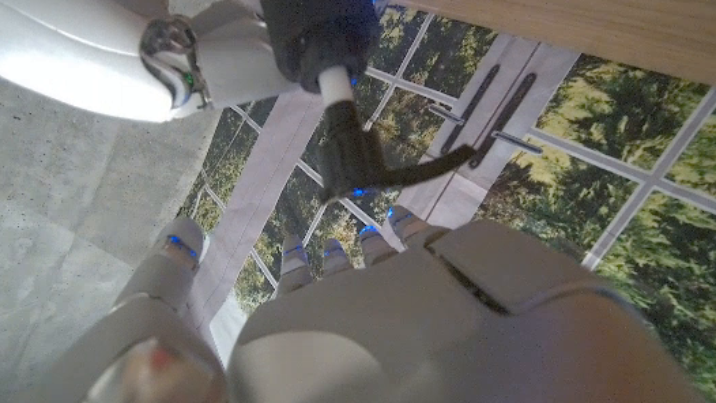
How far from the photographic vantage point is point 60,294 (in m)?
0.81

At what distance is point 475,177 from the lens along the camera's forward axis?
0.41 metres

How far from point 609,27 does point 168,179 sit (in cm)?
97.9

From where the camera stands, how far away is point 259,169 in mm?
677

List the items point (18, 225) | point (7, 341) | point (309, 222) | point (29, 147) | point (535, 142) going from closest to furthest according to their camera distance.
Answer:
point (535, 142) < point (309, 222) < point (29, 147) < point (18, 225) < point (7, 341)

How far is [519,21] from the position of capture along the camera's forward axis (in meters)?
0.40

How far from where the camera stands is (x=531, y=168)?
0.38 metres

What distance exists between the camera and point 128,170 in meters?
0.78

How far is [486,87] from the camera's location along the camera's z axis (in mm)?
431

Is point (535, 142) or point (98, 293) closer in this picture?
point (535, 142)

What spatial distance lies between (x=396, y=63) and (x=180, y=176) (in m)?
0.72

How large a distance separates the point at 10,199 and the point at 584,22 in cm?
109.2

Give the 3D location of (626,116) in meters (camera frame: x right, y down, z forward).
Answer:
(0.276, -0.081, 0.346)

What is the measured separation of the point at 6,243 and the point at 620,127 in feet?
3.90

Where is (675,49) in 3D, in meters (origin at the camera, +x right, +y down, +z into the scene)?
(0.283, -0.126, 0.305)

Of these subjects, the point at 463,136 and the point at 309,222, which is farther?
the point at 309,222

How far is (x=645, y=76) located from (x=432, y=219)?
0.837 ft

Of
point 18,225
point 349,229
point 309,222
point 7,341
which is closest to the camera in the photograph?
point 349,229

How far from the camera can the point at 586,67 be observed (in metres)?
0.38

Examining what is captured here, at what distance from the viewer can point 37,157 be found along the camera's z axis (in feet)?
2.06

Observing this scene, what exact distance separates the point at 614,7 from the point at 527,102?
0.11 m

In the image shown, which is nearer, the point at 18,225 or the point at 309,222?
the point at 309,222

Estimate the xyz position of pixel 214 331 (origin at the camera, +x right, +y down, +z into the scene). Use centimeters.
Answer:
(-32.0, 26.5, 64.7)
